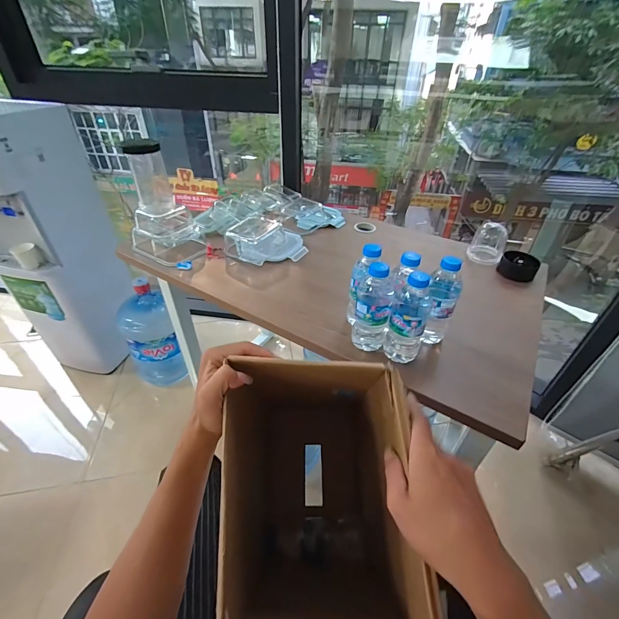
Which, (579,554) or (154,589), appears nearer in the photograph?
(154,589)

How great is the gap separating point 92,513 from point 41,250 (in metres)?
0.878

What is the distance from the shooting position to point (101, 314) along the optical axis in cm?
145.6

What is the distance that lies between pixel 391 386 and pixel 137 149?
744 mm

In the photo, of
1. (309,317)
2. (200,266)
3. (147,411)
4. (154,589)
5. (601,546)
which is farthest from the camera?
(147,411)

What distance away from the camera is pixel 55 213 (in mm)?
1093

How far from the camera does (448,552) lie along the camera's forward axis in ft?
0.778

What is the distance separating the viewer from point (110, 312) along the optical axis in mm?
1498

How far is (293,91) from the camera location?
105.9 cm

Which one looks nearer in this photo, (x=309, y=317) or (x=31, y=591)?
(x=309, y=317)

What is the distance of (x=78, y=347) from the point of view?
4.711ft

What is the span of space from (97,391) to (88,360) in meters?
0.144

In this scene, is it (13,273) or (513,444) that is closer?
(513,444)

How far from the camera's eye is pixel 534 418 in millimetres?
1266

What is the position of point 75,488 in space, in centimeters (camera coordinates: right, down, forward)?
(-73.1, 56.0, 100.5)

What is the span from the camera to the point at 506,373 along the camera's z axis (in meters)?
0.555

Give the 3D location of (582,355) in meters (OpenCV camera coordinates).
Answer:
(0.918, 0.155, 1.082)

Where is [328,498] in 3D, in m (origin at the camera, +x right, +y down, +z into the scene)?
(0.035, 0.347, 0.592)

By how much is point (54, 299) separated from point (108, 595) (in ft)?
3.857

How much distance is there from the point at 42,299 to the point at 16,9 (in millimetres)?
983

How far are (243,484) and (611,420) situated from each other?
45.92 inches

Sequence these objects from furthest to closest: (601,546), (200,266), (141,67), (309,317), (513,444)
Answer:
(141,67) → (601,546) → (200,266) → (309,317) → (513,444)

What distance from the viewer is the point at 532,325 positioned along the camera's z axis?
0.674 metres
